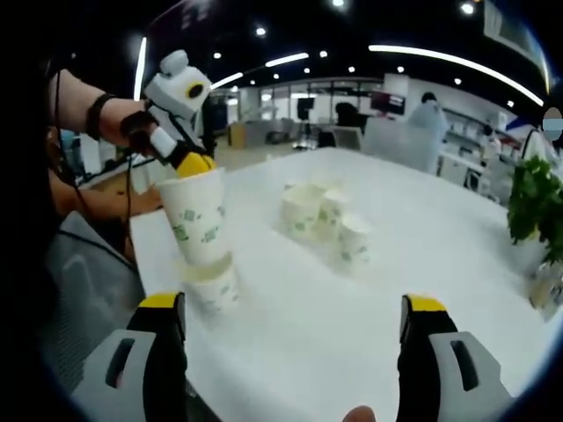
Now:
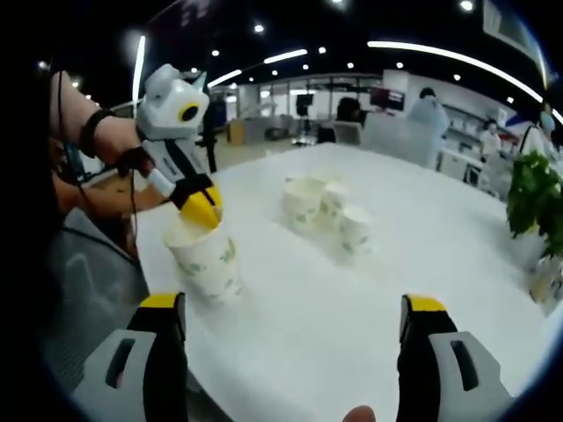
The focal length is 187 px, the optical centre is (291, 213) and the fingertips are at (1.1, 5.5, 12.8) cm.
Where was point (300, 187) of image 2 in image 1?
[299, 195]
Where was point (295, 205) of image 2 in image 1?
[294, 213]
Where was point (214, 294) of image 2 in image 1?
[210, 301]
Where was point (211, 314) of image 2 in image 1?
[208, 320]
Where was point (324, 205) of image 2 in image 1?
[323, 213]
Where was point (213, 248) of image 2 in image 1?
[211, 251]
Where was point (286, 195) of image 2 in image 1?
[285, 203]
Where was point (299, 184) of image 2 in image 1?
[298, 191]
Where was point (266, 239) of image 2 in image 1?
[265, 247]
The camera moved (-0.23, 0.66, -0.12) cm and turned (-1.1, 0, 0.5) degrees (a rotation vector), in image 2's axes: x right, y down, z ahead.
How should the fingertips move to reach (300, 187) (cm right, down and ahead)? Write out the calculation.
Same point in image 1: (299, 195)
Lens distortion: small
Corrected for the turn = (299, 195) rotated by (1.1, 0, -0.5) degrees = (299, 191)
Parallax in y = 191 - 187 = 4 px, too small to triangulate
Depth ≈ 33.7 cm
Right of the camera = (x - centre x) × depth / focal length = (300 - 291) × 33.7 / 187 = 1.6 cm
Down from the camera = (y - centre y) × depth / focal length = (187 - 213) × 33.7 / 187 = -4.7 cm
From the fingertips = (right, down, depth) - fingertips = (1.6, -4.7, 33.7) - (1.1, 5.5, 12.8) = (0.5, -10.2, 20.9) cm
Between the fingers? no
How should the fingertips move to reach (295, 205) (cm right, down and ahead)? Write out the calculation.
Same point in image 1: (294, 213)
Lens distortion: small
Corrected for the turn = (294, 213) rotated by (1.1, 0, -0.5) degrees = (294, 209)
Parallax in y = 209 - 205 = 4 px, too small to triangulate
Depth ≈ 32.5 cm
Right of the camera ≈ 0.8 cm
Down from the camera ≈ -1.5 cm
From the fingertips = (right, down, depth) - fingertips = (0.8, -1.5, 32.5) - (1.1, 5.5, 12.8) = (-0.3, -7.0, 19.7) cm
Between the fingers? no
